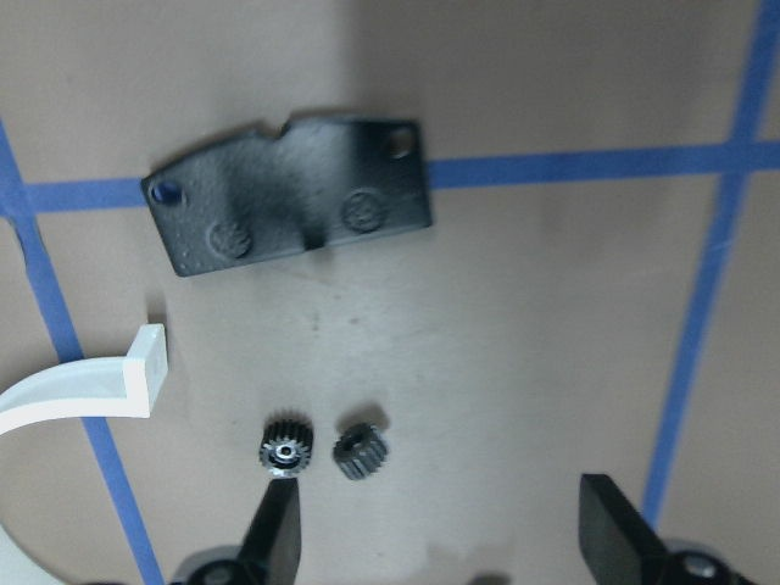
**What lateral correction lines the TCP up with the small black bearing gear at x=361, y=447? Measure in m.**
0.026 meters left

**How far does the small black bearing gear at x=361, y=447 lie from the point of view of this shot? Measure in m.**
0.228 meters

